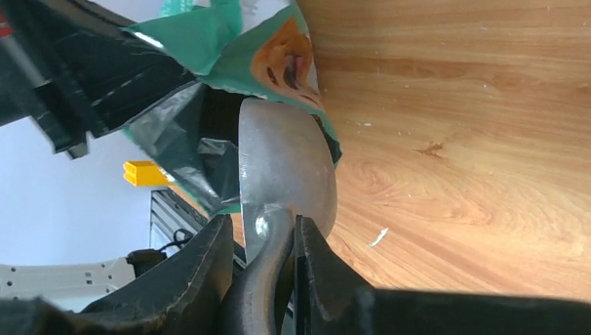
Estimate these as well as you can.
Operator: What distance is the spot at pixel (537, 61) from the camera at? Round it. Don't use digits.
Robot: twenty-eight centimetres
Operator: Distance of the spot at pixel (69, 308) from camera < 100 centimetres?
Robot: yep
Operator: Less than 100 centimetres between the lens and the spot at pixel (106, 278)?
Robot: yep
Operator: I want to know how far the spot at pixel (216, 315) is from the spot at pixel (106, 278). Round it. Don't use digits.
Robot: fifty-two centimetres
